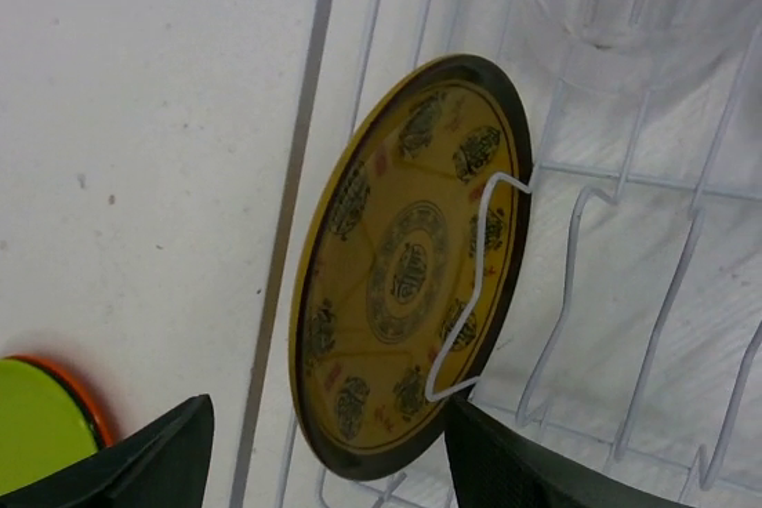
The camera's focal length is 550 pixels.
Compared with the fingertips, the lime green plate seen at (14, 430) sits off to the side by 23 cm to the left.
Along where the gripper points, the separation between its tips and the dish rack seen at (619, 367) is 6 cm.
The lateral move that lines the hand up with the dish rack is 13 cm to the right.
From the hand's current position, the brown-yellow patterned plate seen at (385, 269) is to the right.
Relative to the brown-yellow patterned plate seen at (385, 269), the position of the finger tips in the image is lower.
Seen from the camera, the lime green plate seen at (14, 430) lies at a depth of 39 cm.
